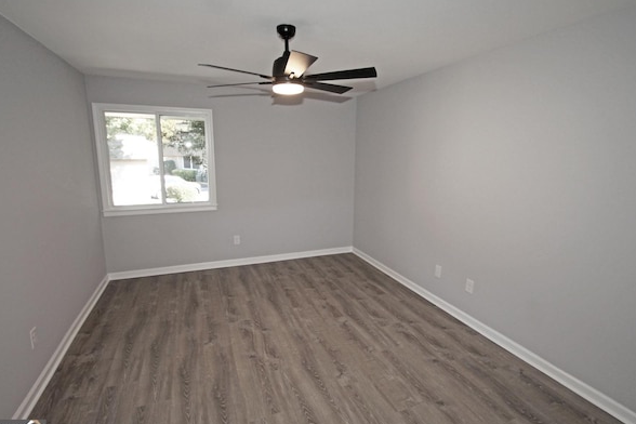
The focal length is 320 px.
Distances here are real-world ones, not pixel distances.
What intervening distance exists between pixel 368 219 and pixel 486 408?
9.82ft

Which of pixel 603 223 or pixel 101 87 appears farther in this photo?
pixel 101 87

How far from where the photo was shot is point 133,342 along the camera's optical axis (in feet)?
9.10

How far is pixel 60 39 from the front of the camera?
249 cm

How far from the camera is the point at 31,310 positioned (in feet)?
7.11

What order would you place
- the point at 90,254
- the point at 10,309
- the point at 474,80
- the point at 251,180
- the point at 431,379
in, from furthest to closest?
the point at 251,180 → the point at 90,254 → the point at 474,80 → the point at 431,379 → the point at 10,309

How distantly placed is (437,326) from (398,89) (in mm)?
2746

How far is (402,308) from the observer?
11.2 feet

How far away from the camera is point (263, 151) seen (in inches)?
178

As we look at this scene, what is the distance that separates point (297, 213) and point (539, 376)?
135 inches

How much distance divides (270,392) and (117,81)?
3763mm

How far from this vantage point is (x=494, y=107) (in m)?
2.68

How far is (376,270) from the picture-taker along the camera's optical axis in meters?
4.50

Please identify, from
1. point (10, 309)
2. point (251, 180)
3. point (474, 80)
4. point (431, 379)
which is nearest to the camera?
point (10, 309)

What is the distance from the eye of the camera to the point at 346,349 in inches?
106

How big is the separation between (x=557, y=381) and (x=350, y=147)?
3.73 meters

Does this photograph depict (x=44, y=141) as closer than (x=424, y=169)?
Yes

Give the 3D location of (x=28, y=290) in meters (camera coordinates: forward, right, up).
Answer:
(2.14, -1.92, -0.52)

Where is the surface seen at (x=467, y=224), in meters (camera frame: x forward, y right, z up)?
(3.03, 1.45, -0.12)

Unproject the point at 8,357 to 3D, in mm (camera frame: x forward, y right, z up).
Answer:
(1870, -1798, -844)

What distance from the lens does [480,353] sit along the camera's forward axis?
2.64 m

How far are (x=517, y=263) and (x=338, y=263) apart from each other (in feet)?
8.56

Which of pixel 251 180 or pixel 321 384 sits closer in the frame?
pixel 321 384
